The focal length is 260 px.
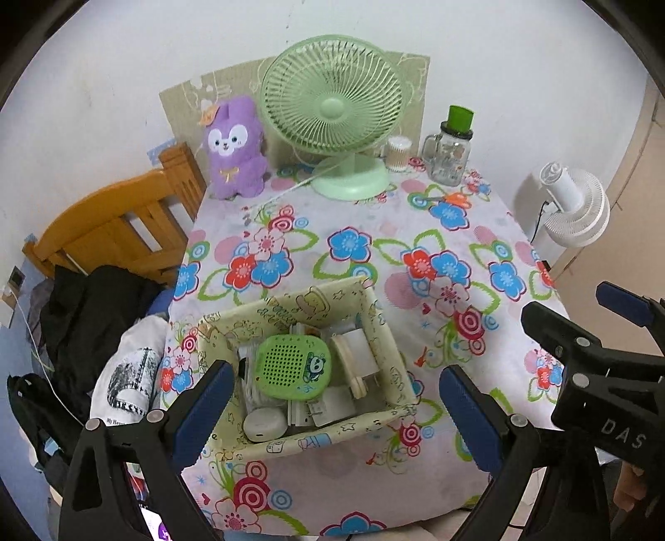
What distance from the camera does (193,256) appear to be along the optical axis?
43.8 centimetres

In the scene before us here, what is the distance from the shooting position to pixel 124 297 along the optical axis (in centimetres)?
63.5

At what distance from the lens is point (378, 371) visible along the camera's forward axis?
0.877 ft

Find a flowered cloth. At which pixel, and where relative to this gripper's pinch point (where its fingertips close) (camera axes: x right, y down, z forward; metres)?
(365,257), offset (0.050, -0.088, 0.282)

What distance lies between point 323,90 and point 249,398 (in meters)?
0.41

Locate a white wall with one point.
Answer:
[103,63]

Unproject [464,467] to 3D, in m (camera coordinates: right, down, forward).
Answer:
(0.165, 0.224, 0.236)

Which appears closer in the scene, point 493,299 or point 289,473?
point 289,473

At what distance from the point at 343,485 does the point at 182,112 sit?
739mm

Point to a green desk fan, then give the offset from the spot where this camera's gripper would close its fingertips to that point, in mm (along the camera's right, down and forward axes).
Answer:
(333, 112), offset (-2, -284, 165)

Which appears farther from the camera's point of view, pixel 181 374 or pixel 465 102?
pixel 465 102

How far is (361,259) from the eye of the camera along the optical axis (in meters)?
0.41

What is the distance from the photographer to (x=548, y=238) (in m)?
0.95

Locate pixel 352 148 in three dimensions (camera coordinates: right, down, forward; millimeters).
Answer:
(30, -239, 384)

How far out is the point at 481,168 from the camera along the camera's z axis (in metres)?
0.63

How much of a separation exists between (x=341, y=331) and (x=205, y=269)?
10.83 inches

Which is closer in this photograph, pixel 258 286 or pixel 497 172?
pixel 258 286

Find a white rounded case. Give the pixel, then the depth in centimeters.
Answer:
(264, 424), 24.5 centimeters

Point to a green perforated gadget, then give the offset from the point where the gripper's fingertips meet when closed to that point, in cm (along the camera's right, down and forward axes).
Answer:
(294, 366), offset (-4.4, 4.6, 13.2)

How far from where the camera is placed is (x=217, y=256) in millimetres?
434

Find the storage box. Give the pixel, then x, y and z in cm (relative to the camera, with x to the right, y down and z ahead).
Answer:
(375, 310), at (4.1, 2.0, 25.5)

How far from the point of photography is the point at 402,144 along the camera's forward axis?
48.9 cm

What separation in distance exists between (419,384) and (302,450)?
0.18 meters
